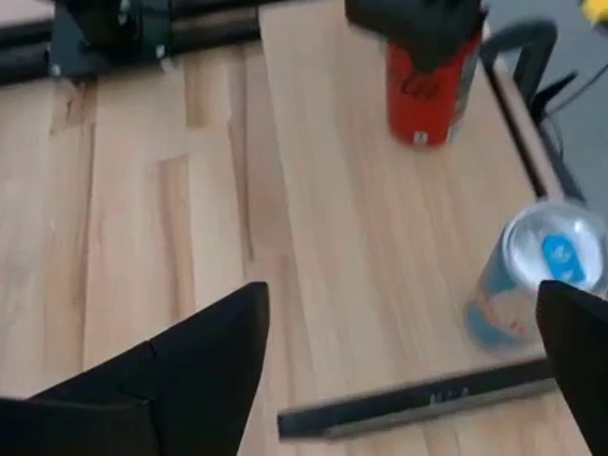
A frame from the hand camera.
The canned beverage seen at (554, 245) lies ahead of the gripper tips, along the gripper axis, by 0.11 meters.
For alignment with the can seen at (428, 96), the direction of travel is right.
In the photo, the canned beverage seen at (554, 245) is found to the right of the gripper.
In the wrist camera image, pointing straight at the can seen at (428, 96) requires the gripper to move up.
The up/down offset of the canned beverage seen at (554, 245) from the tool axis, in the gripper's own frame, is 0.03 meters down.
